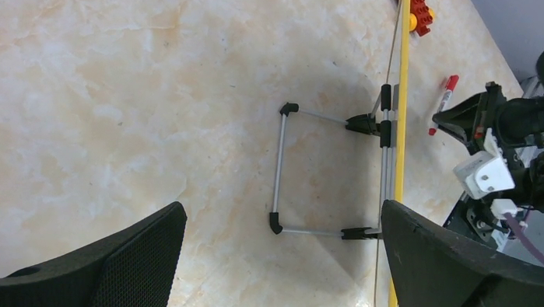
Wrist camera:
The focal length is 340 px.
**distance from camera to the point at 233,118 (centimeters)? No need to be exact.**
About 39cm.

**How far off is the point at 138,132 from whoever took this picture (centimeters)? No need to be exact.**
About 34cm.

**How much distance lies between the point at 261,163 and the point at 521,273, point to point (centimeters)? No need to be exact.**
About 34cm.

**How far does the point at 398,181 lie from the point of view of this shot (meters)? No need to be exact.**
About 0.24m.

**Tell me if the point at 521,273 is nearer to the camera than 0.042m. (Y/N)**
N.

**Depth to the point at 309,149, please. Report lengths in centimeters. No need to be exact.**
About 43cm.

